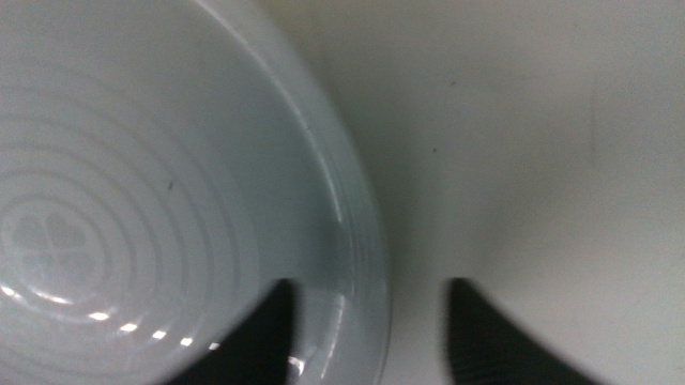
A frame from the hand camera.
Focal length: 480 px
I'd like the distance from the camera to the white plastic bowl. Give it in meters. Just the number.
0.121
